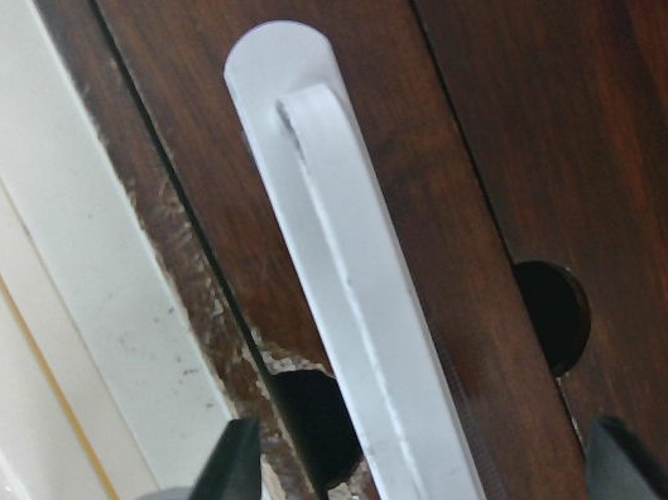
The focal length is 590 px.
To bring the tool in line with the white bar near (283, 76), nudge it left.
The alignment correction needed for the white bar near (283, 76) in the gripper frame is 37 mm to the left and 90 mm up.
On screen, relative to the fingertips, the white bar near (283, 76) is higher.
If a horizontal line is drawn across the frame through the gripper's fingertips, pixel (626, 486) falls below it.
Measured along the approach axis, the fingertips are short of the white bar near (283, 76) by 14 mm.
